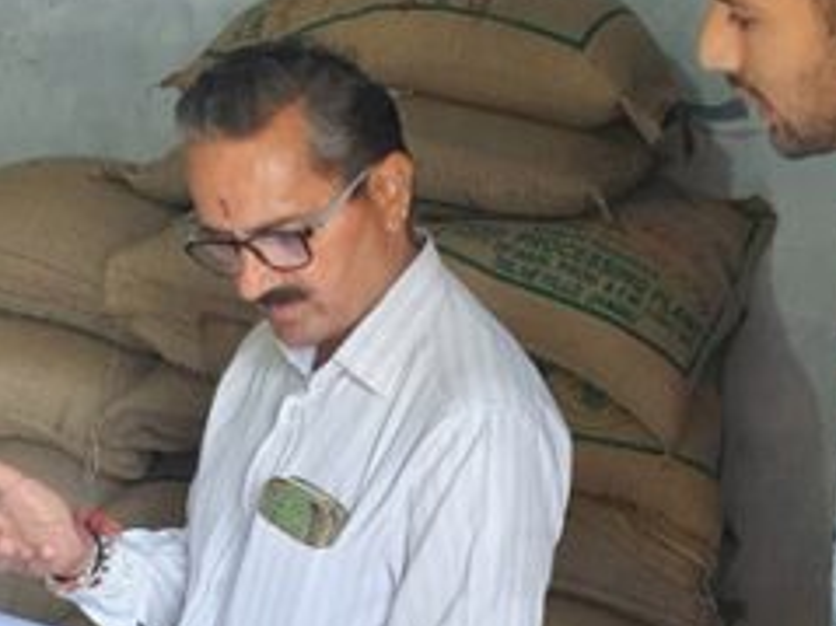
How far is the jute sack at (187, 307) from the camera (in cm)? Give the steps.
Edges: (124, 248), (220, 373)
Real size ≈ 20.2 cm
Size in the image = √((220 − 124)² + (373 − 248)²) = 158 px
Focal length ≈ 1600 px
Distance = focal length × real size ÷ size in the image = 1600 × 20.2 ÷ 158 = 204.6 cm
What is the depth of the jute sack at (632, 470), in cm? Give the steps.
Edges: (705, 385), (705, 551)
Real size ≈ 20.8 cm
Size in the image = 551 − 385 = 166 px
Distance = focal length × real size ÷ size in the image = 1600 × 20.8 ÷ 166 = 200.5 cm
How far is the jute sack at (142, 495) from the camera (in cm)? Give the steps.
Edges: (97, 509), (185, 509)
Real size ≈ 11.5 cm
Size in the image = 185 − 97 = 88 px
Distance = focal length × real size ÷ size in the image = 1600 × 11.5 ÷ 88 = 209.1 cm
